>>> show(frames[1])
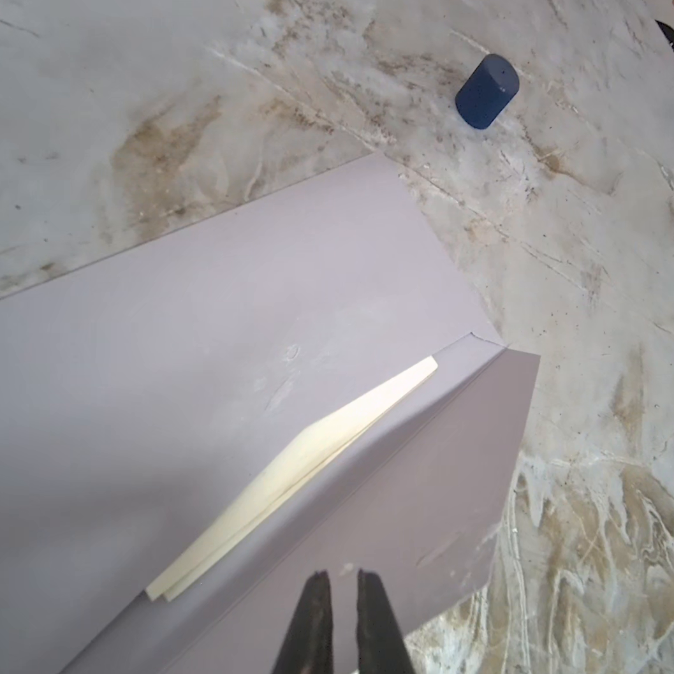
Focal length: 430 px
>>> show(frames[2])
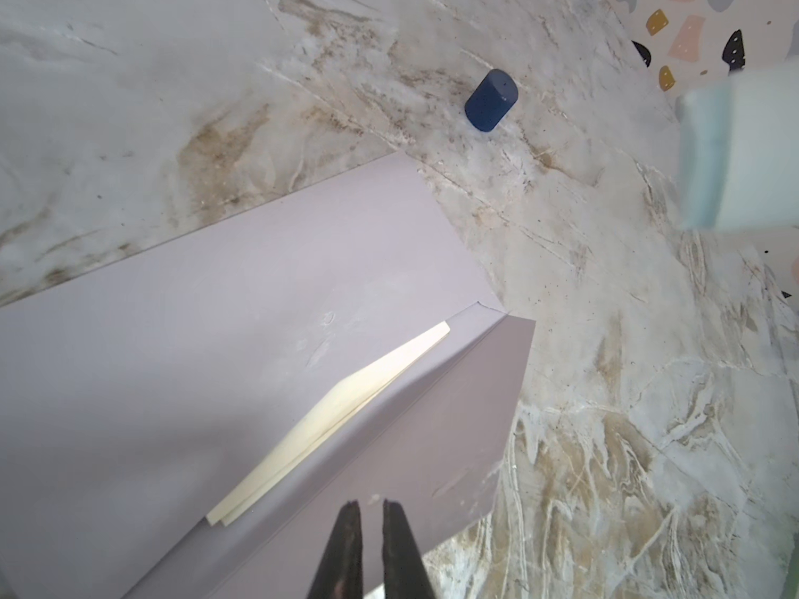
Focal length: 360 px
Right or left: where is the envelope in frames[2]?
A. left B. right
A.
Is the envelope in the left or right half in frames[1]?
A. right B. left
B.
